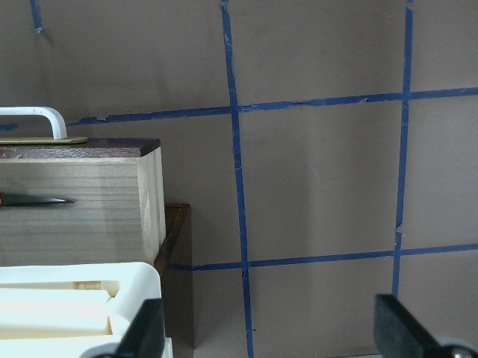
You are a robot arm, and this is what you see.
I need to move sideways to line up with the white handle, and the move is 18.7 cm to the left.
From the hand's current position, the scissors at (7, 199) is to the left.
The scissors at (7, 199) is at a depth of 37.5 cm.
For the fingertips to be even with the white handle, the arm must advance 17.3 cm.
In my own camera frame, to point at the scissors at (7, 199) I have to go up.
